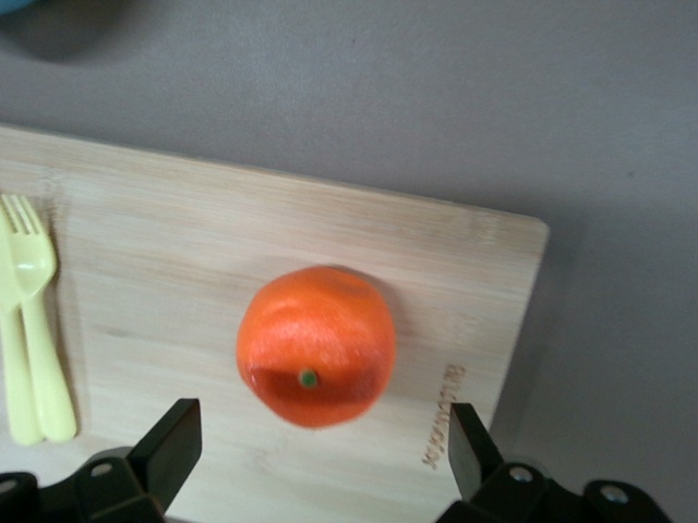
**How far from the camera would you say the surface at (406, 465) is in centimetres? Tell me briefly.**
Maybe 25.3 centimeters.

**How far is the surface at (444, 476) from where the picture was taken in centimetres? Answer in a sentence.**
Its depth is about 25.2 centimeters.

**Using depth, how far is the surface at (264, 399) from the surface at (155, 23) in centimetres? Tell me briefly.**
Best guess: 19.3 centimeters.

